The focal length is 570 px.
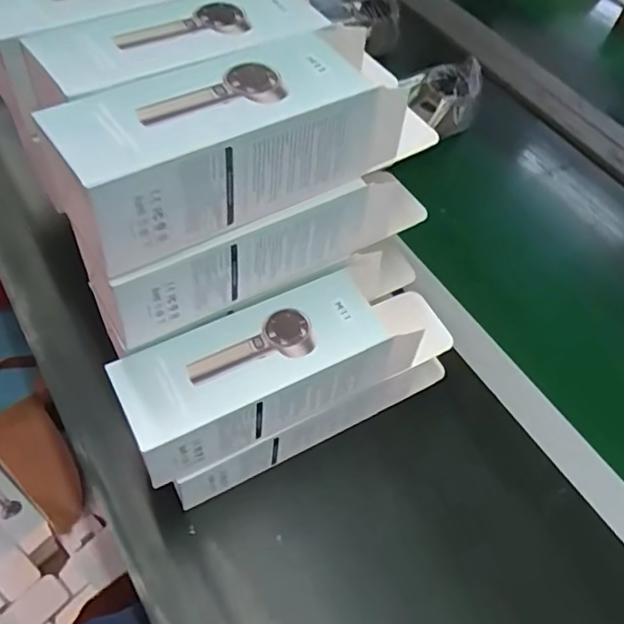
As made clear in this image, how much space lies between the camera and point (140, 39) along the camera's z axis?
0.959 feet

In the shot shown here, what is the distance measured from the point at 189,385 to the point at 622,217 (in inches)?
21.12

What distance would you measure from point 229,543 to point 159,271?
0.202m

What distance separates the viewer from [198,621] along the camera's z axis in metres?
0.361

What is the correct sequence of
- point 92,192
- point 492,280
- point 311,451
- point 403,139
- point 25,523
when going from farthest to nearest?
point 25,523 > point 492,280 > point 311,451 > point 403,139 > point 92,192

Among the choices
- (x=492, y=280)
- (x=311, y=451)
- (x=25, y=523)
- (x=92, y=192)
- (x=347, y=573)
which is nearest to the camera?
(x=92, y=192)

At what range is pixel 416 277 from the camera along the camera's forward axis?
455 mm

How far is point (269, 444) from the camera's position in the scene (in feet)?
1.243

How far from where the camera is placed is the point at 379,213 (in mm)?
373

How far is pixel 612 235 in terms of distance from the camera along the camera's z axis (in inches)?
24.22

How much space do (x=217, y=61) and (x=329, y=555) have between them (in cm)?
31.6

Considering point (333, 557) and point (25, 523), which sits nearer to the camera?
point (333, 557)

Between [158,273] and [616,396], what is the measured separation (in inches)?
21.04

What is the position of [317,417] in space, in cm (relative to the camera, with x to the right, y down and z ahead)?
(0.4, 7.1, 38.7)

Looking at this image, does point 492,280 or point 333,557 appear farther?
point 492,280

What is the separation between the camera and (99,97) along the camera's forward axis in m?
0.261

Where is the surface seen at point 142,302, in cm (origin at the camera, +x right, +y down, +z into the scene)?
(-8.9, -0.5, 29.9)

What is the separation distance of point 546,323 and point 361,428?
0.889 feet

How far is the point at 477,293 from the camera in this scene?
590mm

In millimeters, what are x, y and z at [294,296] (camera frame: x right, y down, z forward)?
(-11, -10, 355)

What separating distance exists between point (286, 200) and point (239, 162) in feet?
0.156

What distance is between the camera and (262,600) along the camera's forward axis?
37.2 centimetres
